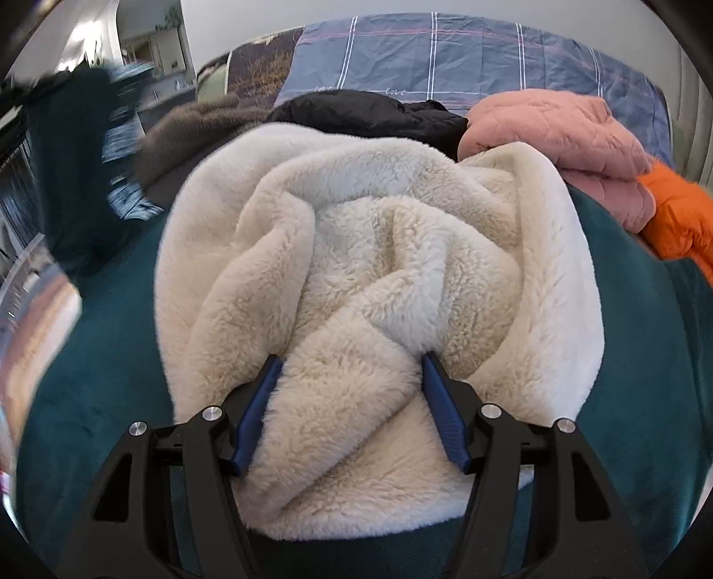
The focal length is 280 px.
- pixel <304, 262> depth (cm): 12.4
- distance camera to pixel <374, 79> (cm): 74.8
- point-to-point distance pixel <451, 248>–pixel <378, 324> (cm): 5.2
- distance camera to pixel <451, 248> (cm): 12.3
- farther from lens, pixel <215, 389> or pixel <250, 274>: pixel <250, 274>
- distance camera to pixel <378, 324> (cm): 10.7
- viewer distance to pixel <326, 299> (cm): 12.2
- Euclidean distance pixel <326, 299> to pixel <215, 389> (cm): 6.2
